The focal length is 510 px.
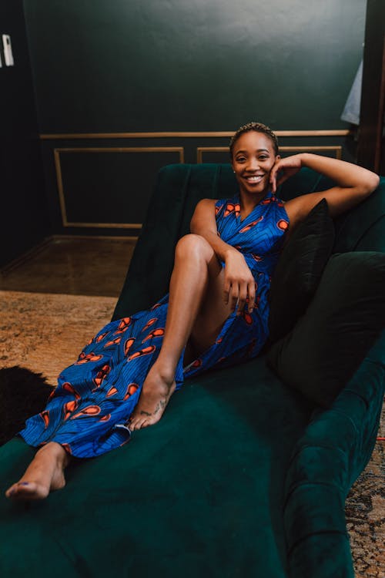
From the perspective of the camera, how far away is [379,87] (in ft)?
6.97

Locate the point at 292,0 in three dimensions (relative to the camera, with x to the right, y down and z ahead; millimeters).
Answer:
(683, -1959, 3471)

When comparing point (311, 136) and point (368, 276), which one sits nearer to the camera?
point (368, 276)

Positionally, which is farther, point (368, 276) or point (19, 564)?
point (368, 276)

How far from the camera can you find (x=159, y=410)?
4.47ft

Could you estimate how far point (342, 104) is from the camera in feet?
11.9

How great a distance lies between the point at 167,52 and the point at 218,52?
0.38m

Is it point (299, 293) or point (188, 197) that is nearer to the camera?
point (299, 293)

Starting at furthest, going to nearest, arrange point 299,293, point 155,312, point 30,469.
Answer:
point 155,312 > point 299,293 > point 30,469

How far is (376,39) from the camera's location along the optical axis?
2166 millimetres

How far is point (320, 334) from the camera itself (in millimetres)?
1238

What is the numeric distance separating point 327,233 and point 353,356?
1.43 feet

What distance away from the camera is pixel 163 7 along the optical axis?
12.1ft

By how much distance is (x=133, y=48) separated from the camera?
3.80 m

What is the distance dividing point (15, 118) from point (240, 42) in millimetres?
1747

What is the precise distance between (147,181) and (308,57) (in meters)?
1.50

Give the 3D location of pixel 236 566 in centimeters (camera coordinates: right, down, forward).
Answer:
(8, 50, 92)

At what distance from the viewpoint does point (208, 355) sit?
5.02 ft

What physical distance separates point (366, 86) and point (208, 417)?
6.02 feet

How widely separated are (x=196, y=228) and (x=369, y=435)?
3.04ft

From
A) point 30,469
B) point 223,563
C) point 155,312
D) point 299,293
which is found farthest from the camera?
point 155,312

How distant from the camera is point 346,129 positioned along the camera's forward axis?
12.0ft

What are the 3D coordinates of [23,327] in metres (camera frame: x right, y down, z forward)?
(-0.93, 0.21, 2.82)
